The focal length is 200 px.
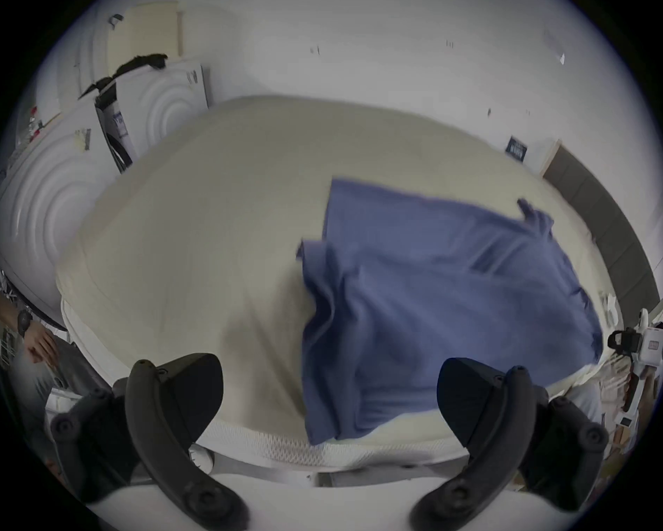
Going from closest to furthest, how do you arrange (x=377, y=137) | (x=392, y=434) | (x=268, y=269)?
(x=392, y=434)
(x=268, y=269)
(x=377, y=137)

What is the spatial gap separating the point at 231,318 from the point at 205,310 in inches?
1.18

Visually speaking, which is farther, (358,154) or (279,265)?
(358,154)

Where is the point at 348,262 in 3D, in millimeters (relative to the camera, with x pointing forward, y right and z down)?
(200, 17, -3)

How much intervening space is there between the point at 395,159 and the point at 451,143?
1.233 ft

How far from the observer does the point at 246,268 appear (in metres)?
0.195

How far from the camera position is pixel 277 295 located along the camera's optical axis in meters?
0.182

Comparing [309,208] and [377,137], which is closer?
[309,208]

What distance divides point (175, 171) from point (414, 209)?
0.466 metres

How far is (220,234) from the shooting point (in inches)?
8.53

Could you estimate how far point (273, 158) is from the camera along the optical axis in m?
0.320

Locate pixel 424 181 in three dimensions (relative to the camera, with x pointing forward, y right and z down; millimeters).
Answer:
(319, 171, -155)

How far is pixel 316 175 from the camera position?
11.54 inches

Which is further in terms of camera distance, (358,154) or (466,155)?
(466,155)

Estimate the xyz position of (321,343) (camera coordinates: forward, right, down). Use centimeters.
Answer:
(15.8, -0.9, 6.5)

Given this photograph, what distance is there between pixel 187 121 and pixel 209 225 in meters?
0.934

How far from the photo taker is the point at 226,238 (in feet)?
0.702

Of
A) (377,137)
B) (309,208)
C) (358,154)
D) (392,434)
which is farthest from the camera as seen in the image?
(377,137)

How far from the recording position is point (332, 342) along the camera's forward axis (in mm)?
158

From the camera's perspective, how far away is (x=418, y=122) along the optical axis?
2.047 ft

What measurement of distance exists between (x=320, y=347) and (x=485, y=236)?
11.44 inches

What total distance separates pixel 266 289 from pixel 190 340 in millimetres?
92

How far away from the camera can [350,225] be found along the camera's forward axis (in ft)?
0.777
